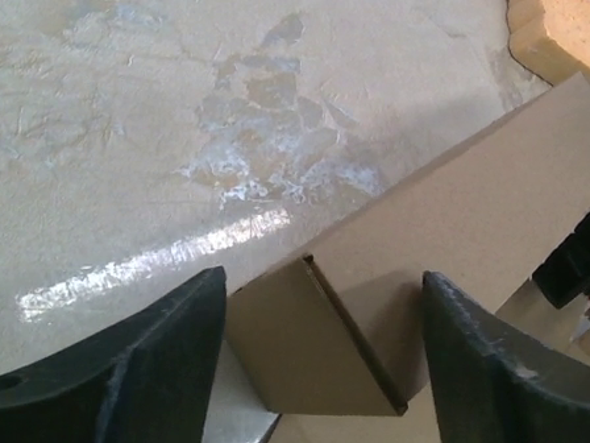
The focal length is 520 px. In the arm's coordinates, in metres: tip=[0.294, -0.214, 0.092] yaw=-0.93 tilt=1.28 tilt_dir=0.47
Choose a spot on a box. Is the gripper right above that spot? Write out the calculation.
Box: at (323, 334)
Spot straight below the gripper: (322, 281)
Offset right in the image ≈ 0.003 m
Offset up in the image ≈ -0.015 m
Image right, in the arm's axes = (cos(yaw), sin(yaw)) = (cos(-0.93), sin(-0.93)) = (0.598, -0.802)
Image up, in the arm's axes = (-sin(yaw), cos(yaw)) = (0.802, 0.598)
Move = offset right · image right + offset up · image up = 0.003 · (0.598, -0.802) + (-0.015) · (0.802, 0.598) = (-0.010, -0.011) m
Goal = tip + move = (0.294, -0.214) + (-0.010, -0.011) = (0.284, -0.225) m
Length of the move = √((-0.010)² + (-0.011)²) = 0.015 m
Lined up (within 0.02 m)? 0.015 < 0.02, so yes
